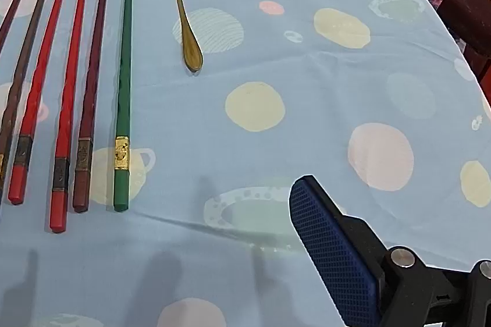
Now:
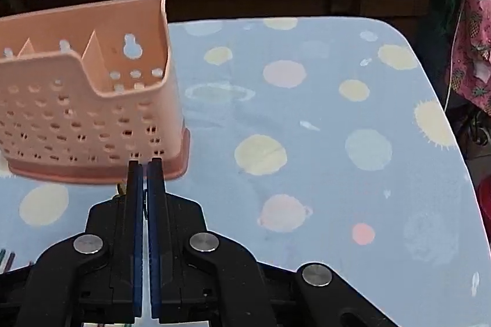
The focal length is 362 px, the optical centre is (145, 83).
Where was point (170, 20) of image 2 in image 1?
out of view
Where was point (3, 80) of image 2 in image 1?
out of view
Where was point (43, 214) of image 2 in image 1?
out of view
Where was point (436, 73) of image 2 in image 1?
out of view
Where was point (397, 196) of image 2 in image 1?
out of view
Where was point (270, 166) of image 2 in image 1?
out of view
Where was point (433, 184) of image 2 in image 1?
out of view
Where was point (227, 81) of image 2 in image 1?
out of view
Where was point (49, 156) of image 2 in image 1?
out of view
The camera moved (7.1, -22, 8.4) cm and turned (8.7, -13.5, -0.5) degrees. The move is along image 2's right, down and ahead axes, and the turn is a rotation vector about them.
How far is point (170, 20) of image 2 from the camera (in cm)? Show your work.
Match in image 1: out of view, so can't triangulate
Depth by eye: about 80.3 cm
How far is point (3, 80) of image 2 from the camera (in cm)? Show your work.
Match in image 1: out of view, so can't triangulate
Depth by eye: about 25.7 cm
